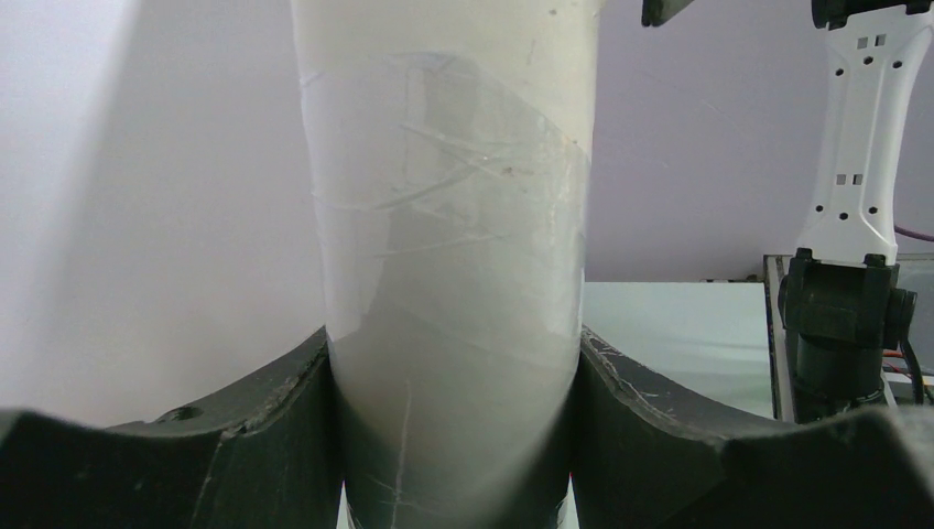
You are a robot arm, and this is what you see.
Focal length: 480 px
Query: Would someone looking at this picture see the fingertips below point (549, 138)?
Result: yes
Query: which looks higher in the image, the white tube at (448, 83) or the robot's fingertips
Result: the white tube at (448, 83)
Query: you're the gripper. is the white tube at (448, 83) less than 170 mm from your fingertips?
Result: yes
